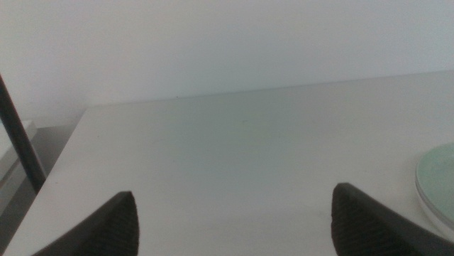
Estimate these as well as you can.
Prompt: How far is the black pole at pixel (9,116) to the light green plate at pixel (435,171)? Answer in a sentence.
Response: The direct distance between the black pole at pixel (9,116) and the light green plate at pixel (435,171) works out to 0.525 m.

